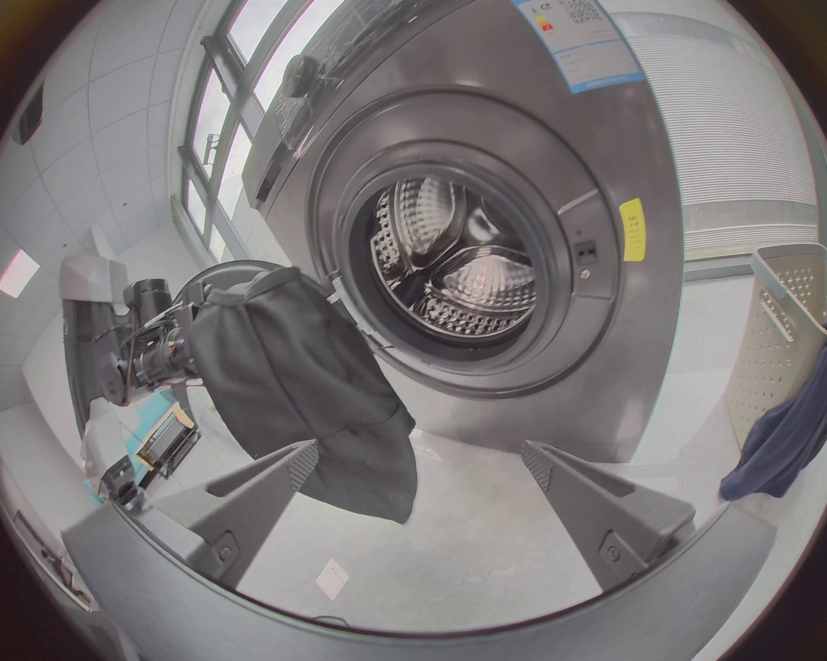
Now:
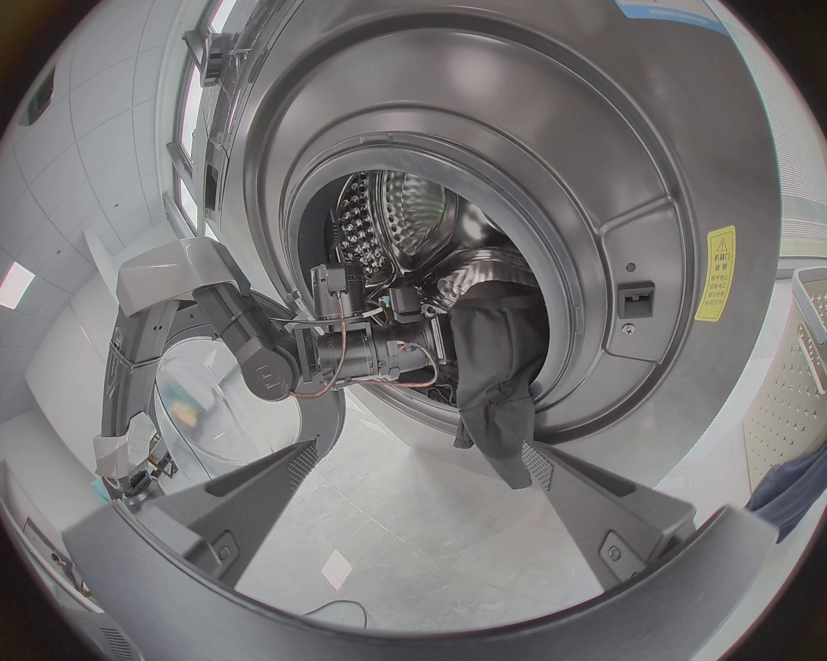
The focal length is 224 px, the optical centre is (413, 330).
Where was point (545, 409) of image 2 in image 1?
[538, 355]
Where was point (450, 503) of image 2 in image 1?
[458, 477]
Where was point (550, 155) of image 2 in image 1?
[522, 168]
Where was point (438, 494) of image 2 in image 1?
[446, 470]
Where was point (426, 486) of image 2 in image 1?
[434, 463]
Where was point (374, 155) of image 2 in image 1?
[416, 166]
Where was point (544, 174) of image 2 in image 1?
[519, 178]
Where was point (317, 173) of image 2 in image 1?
[370, 175]
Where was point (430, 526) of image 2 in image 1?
[440, 499]
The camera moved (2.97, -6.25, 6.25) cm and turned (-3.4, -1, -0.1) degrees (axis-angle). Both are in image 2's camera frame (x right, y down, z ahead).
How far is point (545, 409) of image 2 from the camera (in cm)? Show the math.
In image 1: (538, 355)
Lens distortion: too large to triangulate
Estimated depth ≈ 19.8 cm
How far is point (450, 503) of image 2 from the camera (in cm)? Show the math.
In image 1: (458, 477)
Lens distortion: too large to triangulate
Estimated depth ≈ 39.6 cm
